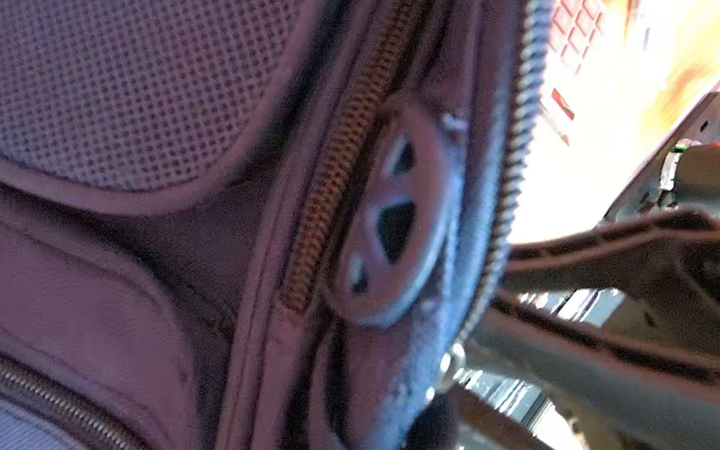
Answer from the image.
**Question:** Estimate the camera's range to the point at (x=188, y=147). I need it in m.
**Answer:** about 0.070 metres

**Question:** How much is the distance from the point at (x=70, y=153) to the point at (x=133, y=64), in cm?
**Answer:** about 2.0 centimetres

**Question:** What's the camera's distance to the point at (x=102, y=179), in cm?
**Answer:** about 7.2 centimetres

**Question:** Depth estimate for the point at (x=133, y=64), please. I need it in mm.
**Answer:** about 70 millimetres

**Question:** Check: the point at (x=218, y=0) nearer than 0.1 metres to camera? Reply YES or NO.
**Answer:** YES

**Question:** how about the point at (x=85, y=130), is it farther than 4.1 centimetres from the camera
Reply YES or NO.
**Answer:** YES

